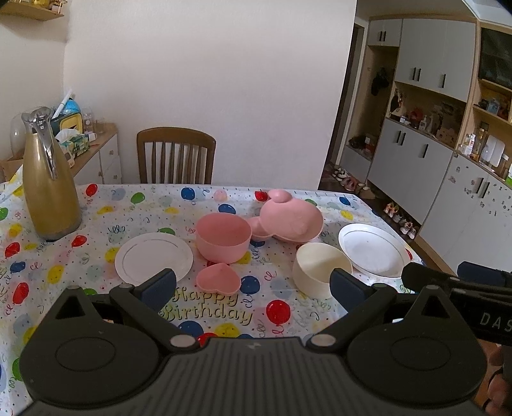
1. Distance from camera: which is greater, the pink heart dish at (218, 278) or the wooden chair at (176, 158)?
The wooden chair
2. Distance of the large white plate at (373, 249) from the lens? Round it. Don't use digits.
Fifty-seven centimetres
3. whats closer to the camera the pink bear-shaped plate at (289, 221) or the pink bowl at (223, 237)
The pink bowl
4. How about the pink heart dish at (218, 278), does it exceed 10 centimetres across? Return a boolean.
False
5. What's the camera's distance to the tall gold thermos jug at (51, 179)? Round it. Don't use digits.
Thirty-six centimetres
